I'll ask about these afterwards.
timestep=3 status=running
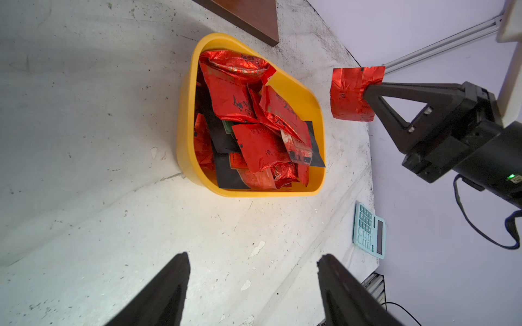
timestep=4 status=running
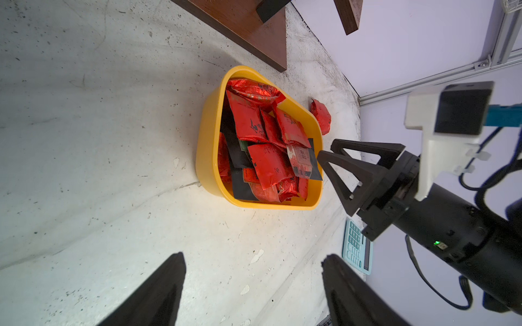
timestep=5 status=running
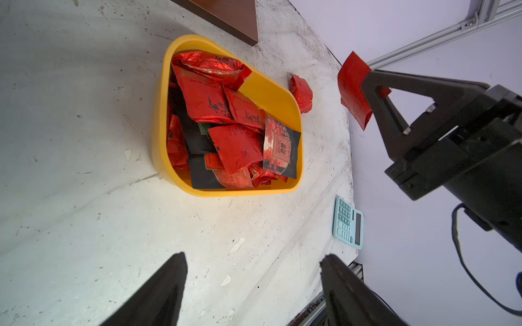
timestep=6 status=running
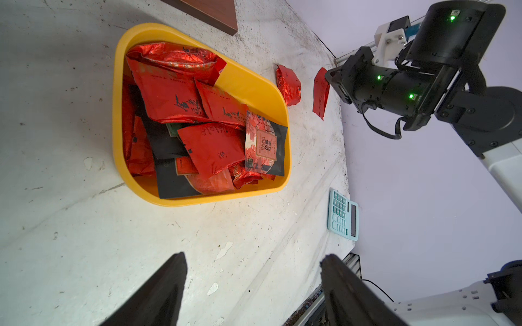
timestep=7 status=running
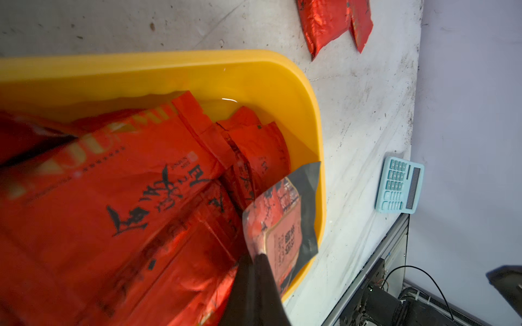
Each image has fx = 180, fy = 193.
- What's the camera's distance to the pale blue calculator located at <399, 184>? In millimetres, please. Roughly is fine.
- 428 mm.
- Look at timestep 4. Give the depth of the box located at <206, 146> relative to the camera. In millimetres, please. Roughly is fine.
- About 199 mm.
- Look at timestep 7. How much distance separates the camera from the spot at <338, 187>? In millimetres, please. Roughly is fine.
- Close to 300 mm.
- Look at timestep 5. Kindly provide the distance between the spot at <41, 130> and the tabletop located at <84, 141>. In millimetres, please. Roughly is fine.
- Straight line: 28 mm.
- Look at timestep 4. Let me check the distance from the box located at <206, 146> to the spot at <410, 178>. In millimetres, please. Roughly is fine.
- They're about 211 mm apart.
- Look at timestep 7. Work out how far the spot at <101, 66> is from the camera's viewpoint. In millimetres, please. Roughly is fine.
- Close to 61 mm.
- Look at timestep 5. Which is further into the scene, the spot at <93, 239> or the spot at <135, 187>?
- The spot at <135, 187> is more distant.
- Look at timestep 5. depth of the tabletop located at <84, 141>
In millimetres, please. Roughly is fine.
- Its depth is about 173 mm.
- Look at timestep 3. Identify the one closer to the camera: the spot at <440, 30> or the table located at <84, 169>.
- Should be the table located at <84, 169>.
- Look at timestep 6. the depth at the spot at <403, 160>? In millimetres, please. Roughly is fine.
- Looks like 626 mm.
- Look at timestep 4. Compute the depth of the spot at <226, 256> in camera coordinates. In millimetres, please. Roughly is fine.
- Approximately 262 mm.
